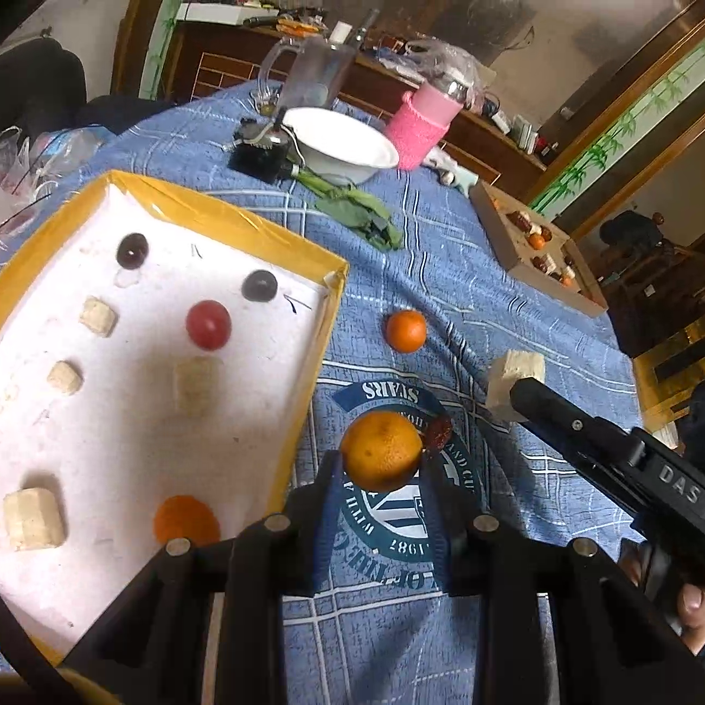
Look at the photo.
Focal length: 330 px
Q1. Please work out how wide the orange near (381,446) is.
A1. Approximately 3.1 centimetres.

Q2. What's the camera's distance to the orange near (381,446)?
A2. Approximately 11.7 centimetres.

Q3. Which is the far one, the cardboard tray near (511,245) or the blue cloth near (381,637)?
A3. The cardboard tray.

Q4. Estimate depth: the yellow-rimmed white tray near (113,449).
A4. Approximately 14.2 centimetres.

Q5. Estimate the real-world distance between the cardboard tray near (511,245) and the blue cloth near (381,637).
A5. Approximately 47.8 centimetres.

